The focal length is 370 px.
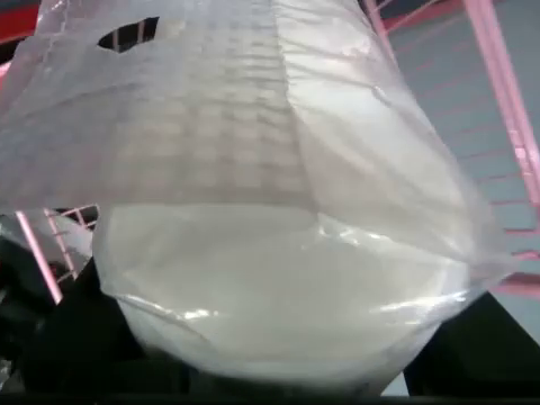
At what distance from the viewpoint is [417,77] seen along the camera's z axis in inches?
43.91

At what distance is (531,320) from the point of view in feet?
4.148

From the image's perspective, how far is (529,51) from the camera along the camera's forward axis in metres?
1.242

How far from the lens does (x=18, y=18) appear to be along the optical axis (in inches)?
20.07

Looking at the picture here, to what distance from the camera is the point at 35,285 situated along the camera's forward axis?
0.759 m

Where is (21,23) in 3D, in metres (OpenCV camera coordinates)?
(-0.371, -0.269, 0.517)

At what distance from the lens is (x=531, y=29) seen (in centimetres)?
123.7

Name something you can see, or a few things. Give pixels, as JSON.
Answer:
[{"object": "tissue pack", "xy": [259, 280]}]

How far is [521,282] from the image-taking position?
339mm

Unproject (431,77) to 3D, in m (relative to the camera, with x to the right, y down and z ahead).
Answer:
(0.458, -0.361, 1.112)

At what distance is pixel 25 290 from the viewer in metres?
0.753
